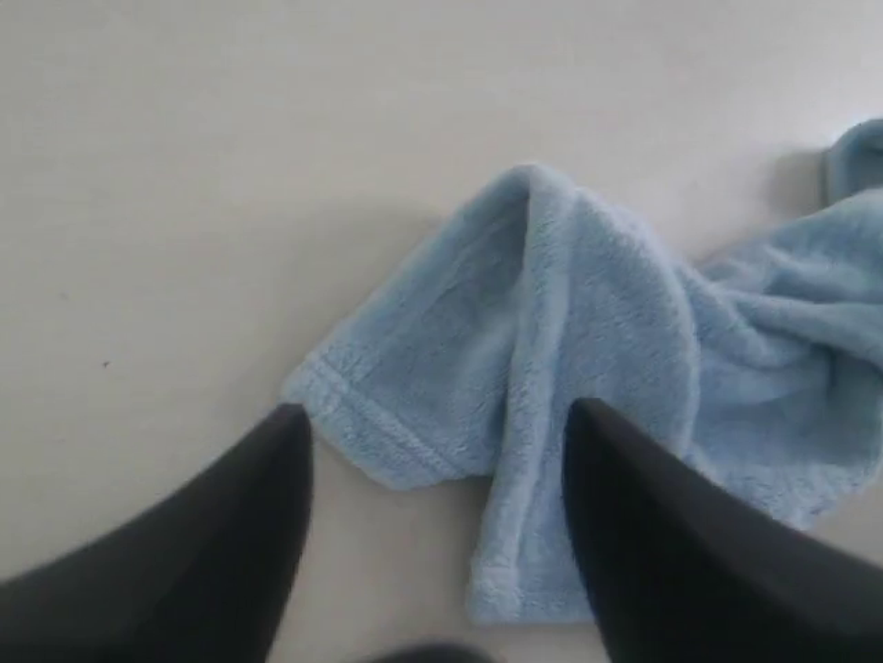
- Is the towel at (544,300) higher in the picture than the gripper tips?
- Yes.
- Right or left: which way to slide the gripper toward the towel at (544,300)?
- Right.
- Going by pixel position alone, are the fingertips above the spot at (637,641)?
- Yes.
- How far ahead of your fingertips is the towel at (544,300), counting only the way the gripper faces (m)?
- Approximately 0.151 m.
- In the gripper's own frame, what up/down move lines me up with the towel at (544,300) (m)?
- 0.022 m down.
